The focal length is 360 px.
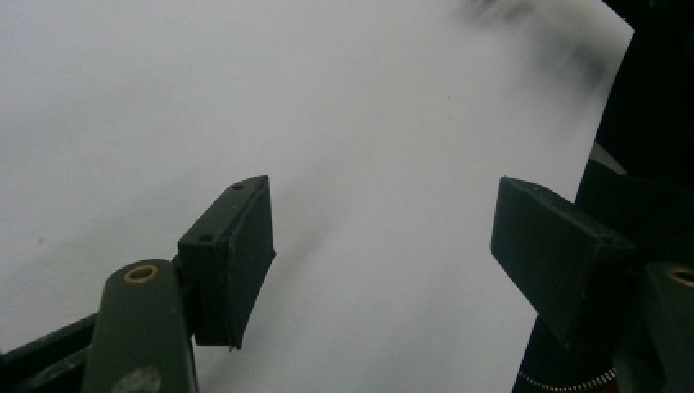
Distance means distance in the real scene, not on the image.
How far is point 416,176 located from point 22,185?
0.570 ft

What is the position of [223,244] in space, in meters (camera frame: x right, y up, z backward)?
(-0.024, -0.010, -0.070)

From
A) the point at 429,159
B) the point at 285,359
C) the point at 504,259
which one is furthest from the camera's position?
the point at 429,159

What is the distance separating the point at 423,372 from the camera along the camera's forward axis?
6.04 inches

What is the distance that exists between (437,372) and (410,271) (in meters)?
0.05

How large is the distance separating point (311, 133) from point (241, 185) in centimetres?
9.6

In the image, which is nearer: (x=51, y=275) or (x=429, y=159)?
(x=51, y=275)

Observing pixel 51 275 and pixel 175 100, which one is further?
pixel 175 100

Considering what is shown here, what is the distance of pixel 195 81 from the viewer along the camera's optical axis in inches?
6.83

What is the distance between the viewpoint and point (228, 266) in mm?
71

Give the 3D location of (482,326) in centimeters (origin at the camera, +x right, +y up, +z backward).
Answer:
(6.7, -6.4, -17.4)

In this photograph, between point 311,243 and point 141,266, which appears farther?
point 311,243

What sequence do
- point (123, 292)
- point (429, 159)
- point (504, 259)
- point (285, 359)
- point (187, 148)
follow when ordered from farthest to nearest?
point (429, 159), point (187, 148), point (285, 359), point (504, 259), point (123, 292)

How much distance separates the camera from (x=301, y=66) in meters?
0.20

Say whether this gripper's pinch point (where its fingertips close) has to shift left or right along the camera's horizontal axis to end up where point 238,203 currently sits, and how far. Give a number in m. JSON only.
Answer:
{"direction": "left", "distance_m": 0.036}

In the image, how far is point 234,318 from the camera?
2.95 inches

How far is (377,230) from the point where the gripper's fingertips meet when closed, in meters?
0.06

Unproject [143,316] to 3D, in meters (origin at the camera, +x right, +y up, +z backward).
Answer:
(-0.033, -0.020, -0.057)

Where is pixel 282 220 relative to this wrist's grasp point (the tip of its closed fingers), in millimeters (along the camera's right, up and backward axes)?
(-39, -4, -47)

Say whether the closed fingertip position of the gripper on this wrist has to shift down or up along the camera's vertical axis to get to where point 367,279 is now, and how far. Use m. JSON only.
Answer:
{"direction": "down", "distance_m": 0.032}

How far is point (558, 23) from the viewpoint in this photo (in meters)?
0.36

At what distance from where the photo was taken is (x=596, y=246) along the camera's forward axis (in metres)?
0.07

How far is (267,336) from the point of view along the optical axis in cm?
13.7

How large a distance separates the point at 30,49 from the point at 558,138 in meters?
0.32

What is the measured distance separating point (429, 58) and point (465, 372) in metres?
0.20

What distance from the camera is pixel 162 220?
141 mm

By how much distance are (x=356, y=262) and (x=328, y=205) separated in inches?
1.20
